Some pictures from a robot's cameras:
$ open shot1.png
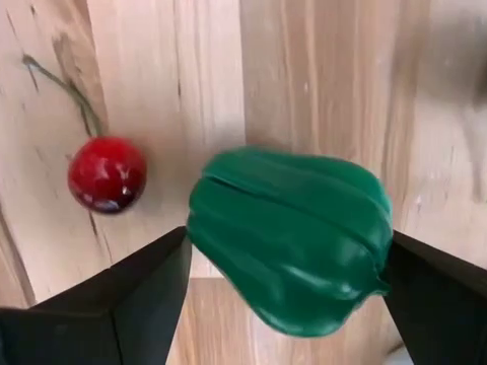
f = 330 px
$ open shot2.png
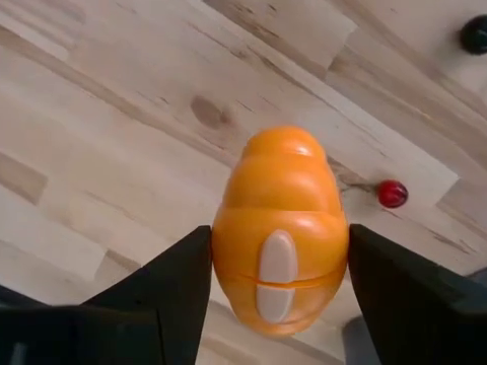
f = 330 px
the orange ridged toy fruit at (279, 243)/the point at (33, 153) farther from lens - the point at (33, 153)
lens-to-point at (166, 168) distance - 27.1 cm
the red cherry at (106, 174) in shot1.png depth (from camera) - 9.5 cm
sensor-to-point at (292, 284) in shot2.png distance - 9.0 cm
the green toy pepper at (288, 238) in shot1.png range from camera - 8.0 cm
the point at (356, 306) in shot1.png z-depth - 8.0 cm
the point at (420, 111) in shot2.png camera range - 24.8 cm
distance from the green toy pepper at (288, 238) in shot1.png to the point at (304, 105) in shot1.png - 4.5 cm
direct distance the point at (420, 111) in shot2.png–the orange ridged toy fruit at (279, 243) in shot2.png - 21.8 cm
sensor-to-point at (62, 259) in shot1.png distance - 12.9 cm
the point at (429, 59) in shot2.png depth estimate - 23.5 cm
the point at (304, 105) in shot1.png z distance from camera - 10.2 cm
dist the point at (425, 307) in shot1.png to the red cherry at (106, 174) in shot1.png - 9.0 cm
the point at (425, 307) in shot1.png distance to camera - 7.5 cm
